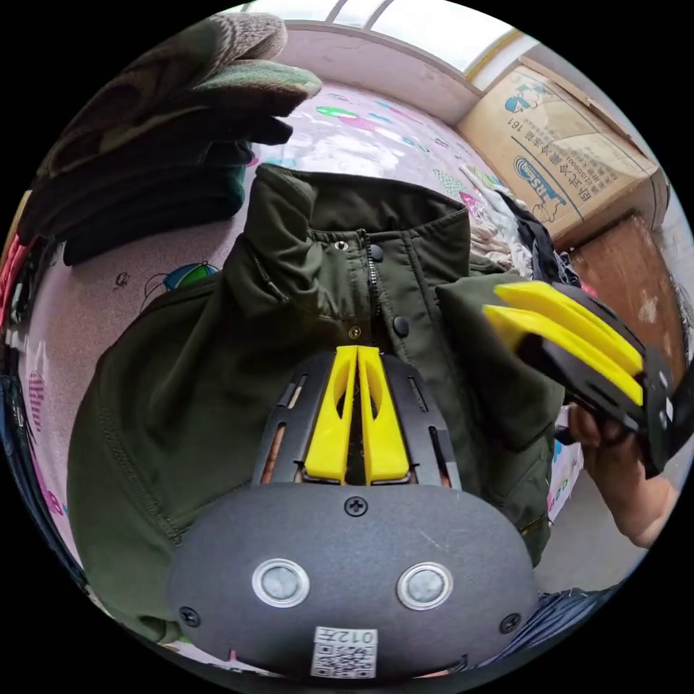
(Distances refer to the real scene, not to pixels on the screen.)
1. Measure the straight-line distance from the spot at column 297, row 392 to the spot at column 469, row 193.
Looks like 700mm.
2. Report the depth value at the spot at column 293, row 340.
I'd estimate 151mm.
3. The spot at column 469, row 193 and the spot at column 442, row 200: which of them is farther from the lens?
The spot at column 469, row 193 is further.
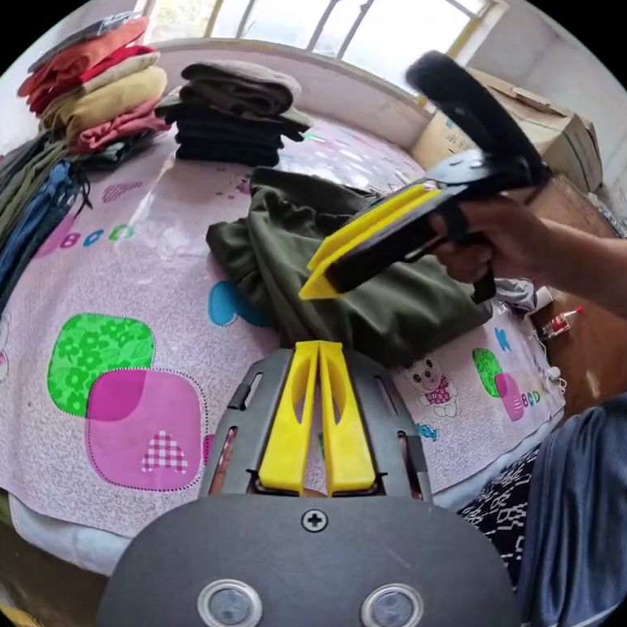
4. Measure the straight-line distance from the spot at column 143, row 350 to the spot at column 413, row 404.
Looks like 389mm.
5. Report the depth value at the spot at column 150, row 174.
I'd estimate 436mm.
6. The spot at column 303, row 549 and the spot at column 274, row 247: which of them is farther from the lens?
The spot at column 274, row 247 is further.
